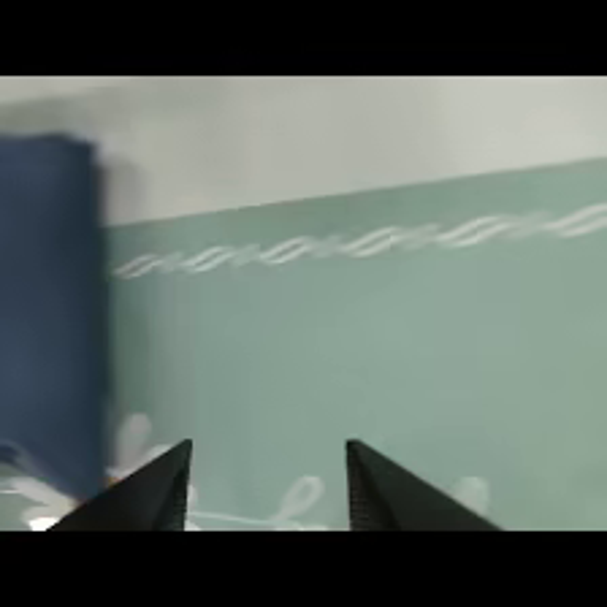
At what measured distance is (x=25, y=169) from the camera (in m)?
0.278

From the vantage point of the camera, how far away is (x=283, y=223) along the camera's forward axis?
0.813ft

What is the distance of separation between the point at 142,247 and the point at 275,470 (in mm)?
115

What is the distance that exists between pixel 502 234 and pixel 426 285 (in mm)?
31

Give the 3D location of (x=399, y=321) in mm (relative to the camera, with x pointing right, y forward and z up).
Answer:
(52, 237, 6)

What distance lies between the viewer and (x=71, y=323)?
287 millimetres

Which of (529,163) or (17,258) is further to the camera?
(17,258)

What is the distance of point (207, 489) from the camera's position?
29.4 cm

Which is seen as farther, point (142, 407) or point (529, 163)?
point (142, 407)

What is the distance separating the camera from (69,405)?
297 millimetres

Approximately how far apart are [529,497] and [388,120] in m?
0.148

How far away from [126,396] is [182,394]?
3.3 centimetres

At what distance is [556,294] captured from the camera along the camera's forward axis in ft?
0.700

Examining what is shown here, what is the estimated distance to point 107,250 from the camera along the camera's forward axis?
0.284m

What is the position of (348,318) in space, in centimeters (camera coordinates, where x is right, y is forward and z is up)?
(3.3, 24.5, 0.7)

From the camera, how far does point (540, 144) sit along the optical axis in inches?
8.18

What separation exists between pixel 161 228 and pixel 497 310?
0.142 metres

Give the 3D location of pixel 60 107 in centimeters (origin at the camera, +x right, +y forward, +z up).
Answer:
(-9.0, 27.6, 10.2)

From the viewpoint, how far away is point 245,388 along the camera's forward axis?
0.272m

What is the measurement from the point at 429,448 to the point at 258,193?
0.121 meters
